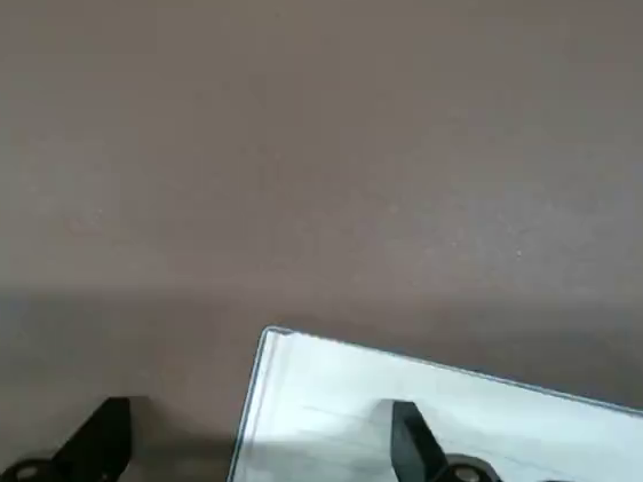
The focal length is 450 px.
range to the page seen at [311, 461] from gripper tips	1.0 inches
